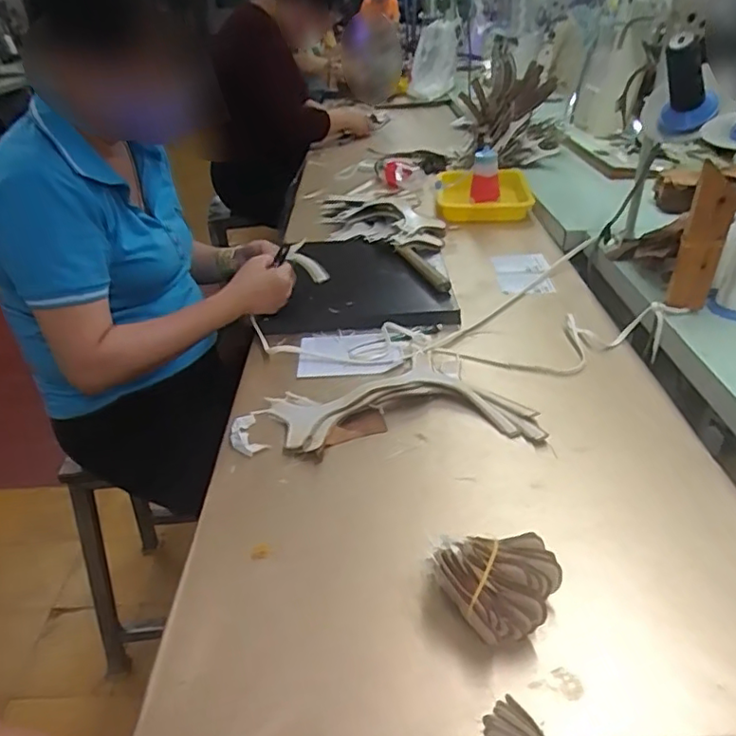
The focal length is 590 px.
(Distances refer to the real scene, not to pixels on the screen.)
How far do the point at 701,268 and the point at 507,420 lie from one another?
13.20 inches

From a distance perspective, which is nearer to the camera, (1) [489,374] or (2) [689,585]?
(2) [689,585]

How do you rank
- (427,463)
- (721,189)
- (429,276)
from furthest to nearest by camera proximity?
(429,276) > (721,189) > (427,463)

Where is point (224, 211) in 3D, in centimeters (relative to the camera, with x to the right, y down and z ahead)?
(-46.4, -50.3, 189.7)

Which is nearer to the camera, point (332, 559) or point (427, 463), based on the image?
point (332, 559)

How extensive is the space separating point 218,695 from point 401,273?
0.651 metres

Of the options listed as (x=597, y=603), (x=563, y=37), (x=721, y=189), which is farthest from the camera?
(x=563, y=37)

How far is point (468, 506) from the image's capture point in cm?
56.7

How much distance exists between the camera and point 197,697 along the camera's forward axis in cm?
42.3

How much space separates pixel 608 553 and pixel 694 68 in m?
0.589

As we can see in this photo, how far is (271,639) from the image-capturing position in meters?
0.461

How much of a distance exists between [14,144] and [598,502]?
74.4 cm

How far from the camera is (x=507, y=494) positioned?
0.579m

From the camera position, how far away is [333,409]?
2.207ft

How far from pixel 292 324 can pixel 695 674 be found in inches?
24.13

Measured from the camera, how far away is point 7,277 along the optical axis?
72.2 centimetres

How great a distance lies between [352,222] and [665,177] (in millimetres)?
579

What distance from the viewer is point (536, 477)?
59.2 centimetres

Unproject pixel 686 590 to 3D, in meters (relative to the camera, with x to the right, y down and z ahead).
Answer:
(0.258, 0.180, 0.477)

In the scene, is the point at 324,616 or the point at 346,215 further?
the point at 346,215

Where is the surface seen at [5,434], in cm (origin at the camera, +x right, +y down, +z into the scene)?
(-110.9, 20.4, 179.7)

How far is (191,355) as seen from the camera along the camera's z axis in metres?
0.817

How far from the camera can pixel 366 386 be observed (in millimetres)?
690
